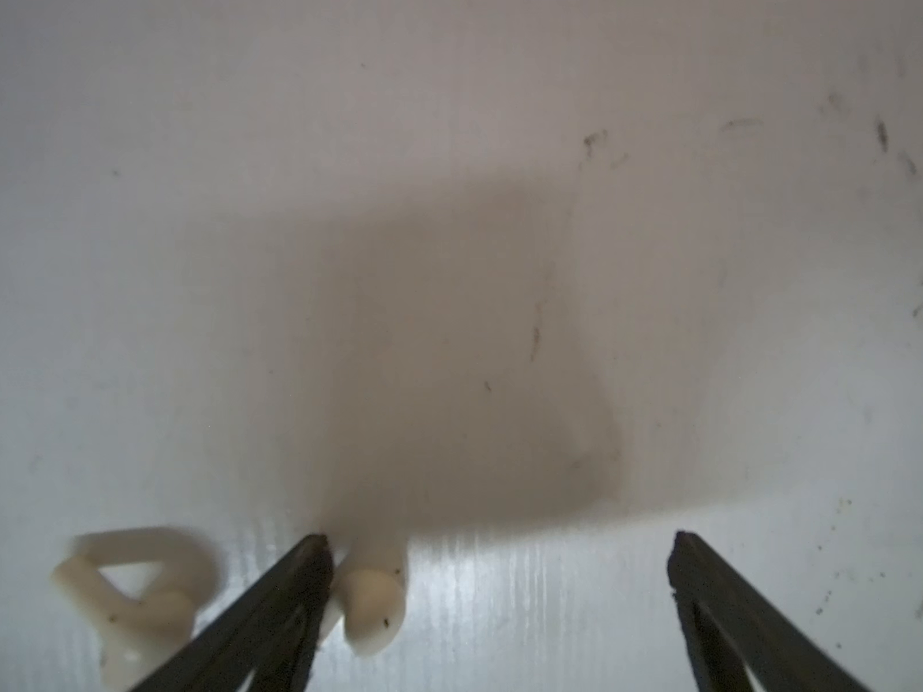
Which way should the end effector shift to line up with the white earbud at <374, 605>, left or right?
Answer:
left
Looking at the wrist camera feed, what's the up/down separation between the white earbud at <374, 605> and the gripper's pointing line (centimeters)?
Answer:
down by 1.4
